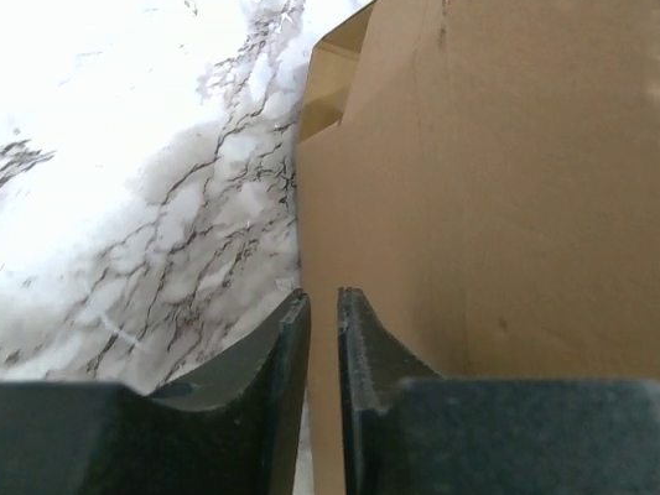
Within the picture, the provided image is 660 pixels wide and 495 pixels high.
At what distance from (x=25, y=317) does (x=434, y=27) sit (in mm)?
172

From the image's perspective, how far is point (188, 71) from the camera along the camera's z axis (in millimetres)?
233

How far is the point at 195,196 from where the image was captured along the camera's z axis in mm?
226

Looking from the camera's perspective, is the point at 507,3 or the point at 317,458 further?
the point at 317,458

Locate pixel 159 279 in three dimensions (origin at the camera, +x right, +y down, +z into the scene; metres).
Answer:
(-0.073, 0.013, 0.211)

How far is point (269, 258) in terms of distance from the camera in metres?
0.245

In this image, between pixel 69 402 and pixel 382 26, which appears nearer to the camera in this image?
pixel 69 402

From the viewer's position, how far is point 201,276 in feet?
0.728

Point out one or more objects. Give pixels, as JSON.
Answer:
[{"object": "box", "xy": [516, 182]}]

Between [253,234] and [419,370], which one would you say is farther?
[253,234]

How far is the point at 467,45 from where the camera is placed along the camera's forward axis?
0.399 feet

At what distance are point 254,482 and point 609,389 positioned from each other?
4.7 centimetres

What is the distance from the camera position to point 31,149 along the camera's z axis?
0.188m

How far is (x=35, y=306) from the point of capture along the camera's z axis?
18.2 centimetres

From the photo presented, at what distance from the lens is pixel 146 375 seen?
0.202m

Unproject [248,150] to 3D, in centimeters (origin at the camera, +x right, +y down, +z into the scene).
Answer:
(-4.1, -4.9, 24.7)

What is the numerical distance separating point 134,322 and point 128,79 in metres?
0.106
